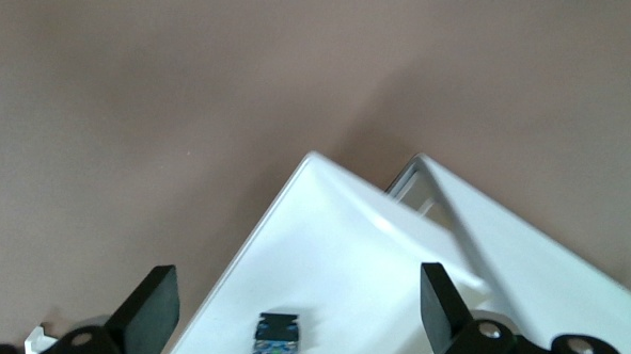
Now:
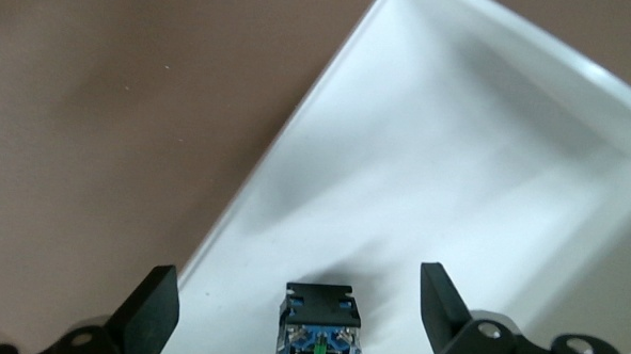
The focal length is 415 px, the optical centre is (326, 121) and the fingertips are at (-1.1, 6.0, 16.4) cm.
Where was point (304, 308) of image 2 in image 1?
[268, 329]
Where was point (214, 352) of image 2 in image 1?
[218, 351]
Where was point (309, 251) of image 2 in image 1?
[271, 295]
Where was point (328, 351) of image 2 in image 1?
[280, 353]
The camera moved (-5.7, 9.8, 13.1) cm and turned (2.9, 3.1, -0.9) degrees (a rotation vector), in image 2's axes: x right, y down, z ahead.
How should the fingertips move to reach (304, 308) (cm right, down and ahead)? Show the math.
Same point in image 1: (268, 329)
Lens distortion: small
Without the rotation = (268, 329) rotated by (-2.9, -3.1, 0.9) degrees = (239, 357)
Parallax in x = 239 − 304 = -65 px
Pixels from centre = 239 − 326 = -87 px
Depth = (focal length × move right − pixels from centre × move ahead) / parallax = (415 × (-5.7) − (-87) × 13.1) / (-65) = (-2365.5 − (-1139.7)) / (-65) = -1225.8 / (-65) = 18.9 cm
Right of the camera = (x − centre x) × depth / focal length = (304 − 326) × 18.9 / 415 = -1.0 cm
Down from the camera = (y − centre y) × depth / focal length = (308 − 121) × 18.9 / 415 = 8.5 cm
From the fingertips = (right, down, depth) − fingertips = (-1.0, 8.5, 18.9) − (-1.1, 6.0, 16.4) = (0.1, 2.5, 2.5) cm
If I closed now, would that point be between the fingertips? no
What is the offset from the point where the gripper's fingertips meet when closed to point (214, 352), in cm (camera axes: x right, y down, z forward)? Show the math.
Same point in image 1: (218, 351)
Lens distortion: small, but the point shifts too little to triangulate reliably
Depth by eye ≈ 21.0 cm
Right of the camera ≈ -5.7 cm
Down from the camera ≈ 11.9 cm
From the fingertips = (right, down, depth) − fingertips = (-5.7, 11.9, 21.0) − (-1.1, 6.0, 16.4) = (-4.6, 5.9, 4.6) cm
If I closed now, would that point be between the fingertips? no
